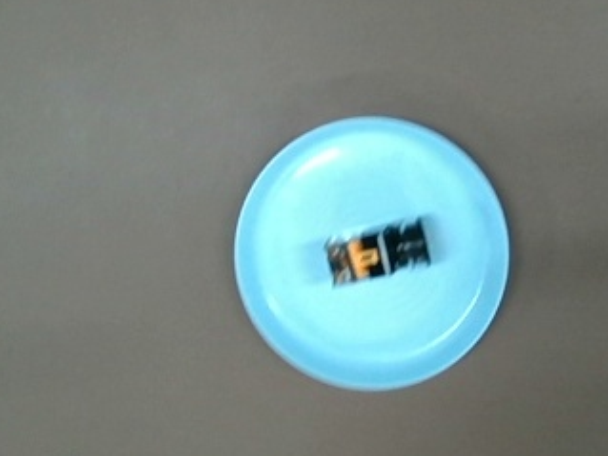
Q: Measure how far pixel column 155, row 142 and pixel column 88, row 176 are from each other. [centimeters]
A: About 5.6 cm.
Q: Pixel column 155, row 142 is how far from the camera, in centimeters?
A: About 53.0 cm.
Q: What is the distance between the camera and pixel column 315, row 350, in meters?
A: About 0.523 m.
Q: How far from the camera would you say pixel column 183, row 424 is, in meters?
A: About 0.557 m.
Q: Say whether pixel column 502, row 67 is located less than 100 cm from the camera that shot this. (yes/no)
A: Yes.
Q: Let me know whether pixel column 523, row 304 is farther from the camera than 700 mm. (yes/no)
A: No.
